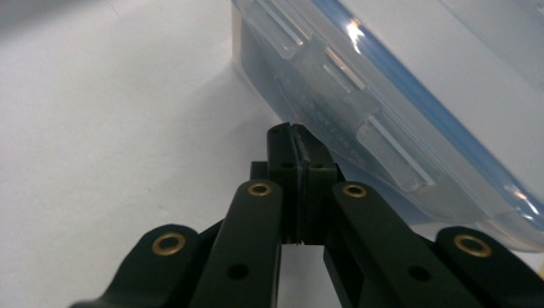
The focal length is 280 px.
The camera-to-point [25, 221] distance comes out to 9.9 cm.
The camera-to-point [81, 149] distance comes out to 10.9 cm.
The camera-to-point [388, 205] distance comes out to 7.0 cm.
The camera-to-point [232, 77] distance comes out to 13.0 cm.
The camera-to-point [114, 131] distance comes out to 11.3 cm.
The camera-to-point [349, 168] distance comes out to 10.5 cm.
